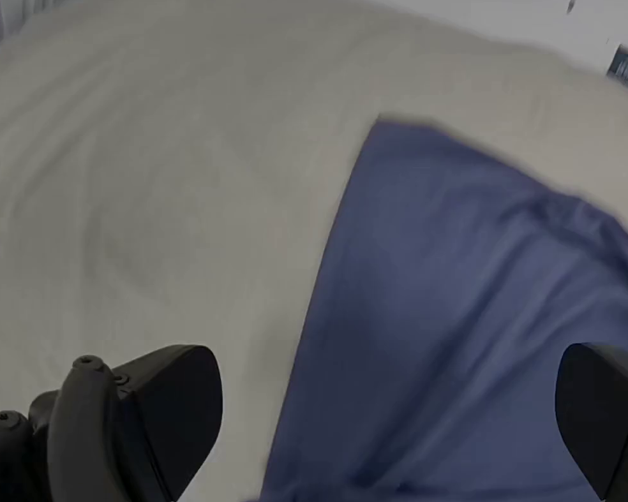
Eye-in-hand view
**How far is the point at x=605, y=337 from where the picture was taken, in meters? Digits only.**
0.278

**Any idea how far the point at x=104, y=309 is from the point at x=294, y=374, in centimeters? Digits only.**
16.6

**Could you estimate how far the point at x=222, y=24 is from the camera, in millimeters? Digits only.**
638

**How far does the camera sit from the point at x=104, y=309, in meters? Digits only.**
0.279

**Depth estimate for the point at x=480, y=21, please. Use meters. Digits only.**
0.875

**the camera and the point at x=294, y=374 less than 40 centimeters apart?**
yes

